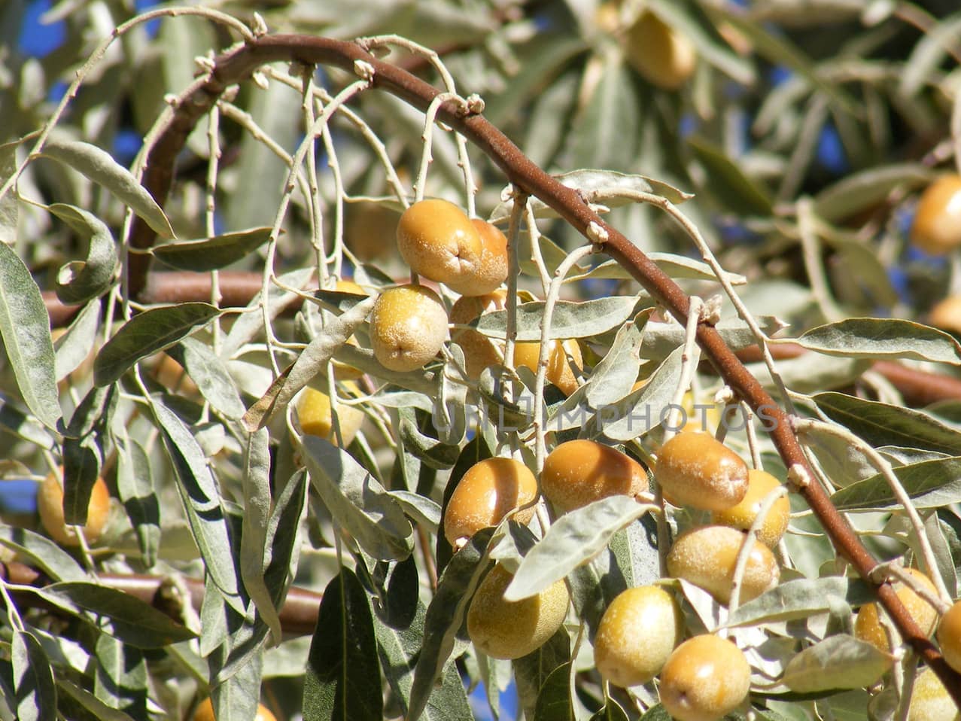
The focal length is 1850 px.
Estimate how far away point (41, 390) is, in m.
0.304
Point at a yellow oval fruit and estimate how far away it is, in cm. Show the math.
Position in the image: (451, 247)
Edges: (401, 218), (505, 278)
Apparent size = sqrt((505 - 401)^2 + (278 - 218)^2) = 120 px
Actual size: about 1.8 cm
Depth = focal length * actual size / apparent size = 1850 * 1.8 / 120 = 27.8 cm
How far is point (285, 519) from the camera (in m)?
0.298
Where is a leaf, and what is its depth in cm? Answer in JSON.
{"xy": [886, 341], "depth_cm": 30.5}
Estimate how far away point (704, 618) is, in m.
0.263
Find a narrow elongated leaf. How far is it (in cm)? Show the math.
Position in the image: (148, 337)
Edges: (93, 371), (211, 305)
Apparent size = sqrt((211 - 93)^2 + (371 - 305)^2) = 135 px
Actual size: about 2.3 cm
Depth = focal length * actual size / apparent size = 1850 * 2.3 / 135 = 31.5 cm
